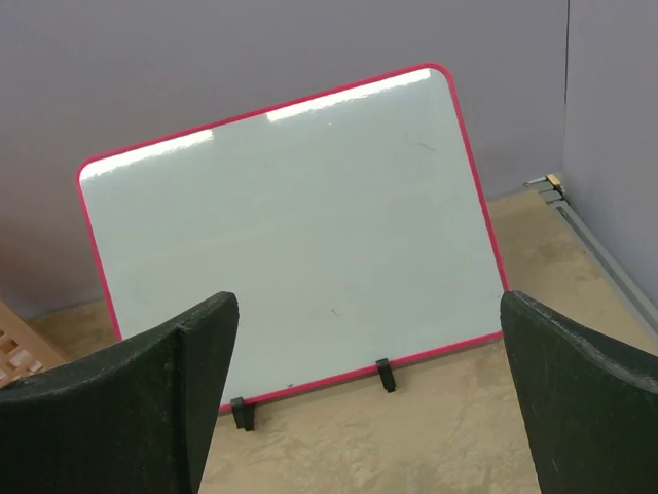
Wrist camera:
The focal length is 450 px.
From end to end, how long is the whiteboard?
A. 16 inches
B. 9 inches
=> A
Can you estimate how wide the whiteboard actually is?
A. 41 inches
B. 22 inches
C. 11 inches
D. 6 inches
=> C
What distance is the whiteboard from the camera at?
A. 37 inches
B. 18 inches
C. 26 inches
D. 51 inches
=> B
